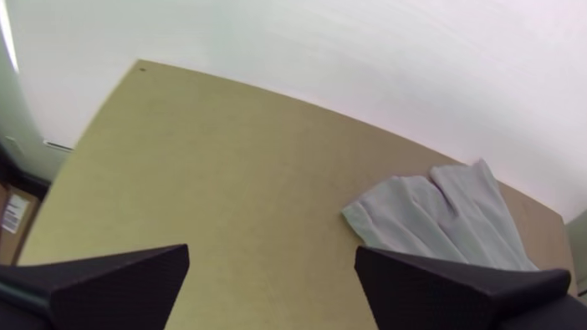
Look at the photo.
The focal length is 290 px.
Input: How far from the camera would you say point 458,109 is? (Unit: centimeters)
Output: Depth: 47.1 cm.
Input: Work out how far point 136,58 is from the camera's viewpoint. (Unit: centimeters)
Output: Depth: 45.1 cm.
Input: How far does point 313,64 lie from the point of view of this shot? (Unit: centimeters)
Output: Depth: 45.0 cm.
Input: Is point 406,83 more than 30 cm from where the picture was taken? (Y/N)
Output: Y.
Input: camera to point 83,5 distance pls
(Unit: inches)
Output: About 13.9 in.
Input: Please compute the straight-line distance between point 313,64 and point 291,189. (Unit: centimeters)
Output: Straight line: 21.3 cm.
